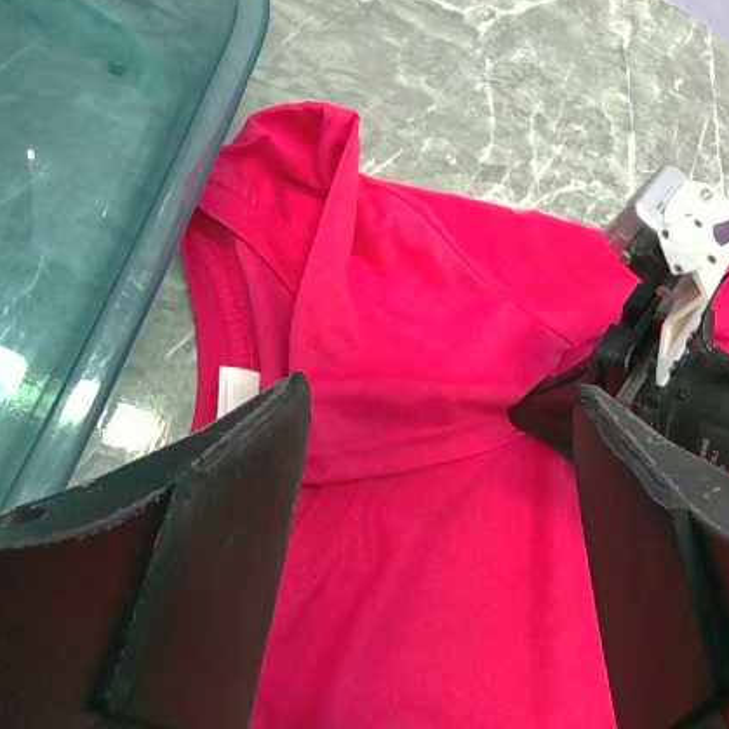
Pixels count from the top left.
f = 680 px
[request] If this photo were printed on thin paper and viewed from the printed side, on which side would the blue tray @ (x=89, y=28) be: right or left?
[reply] left
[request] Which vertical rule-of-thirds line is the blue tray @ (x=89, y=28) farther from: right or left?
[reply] right
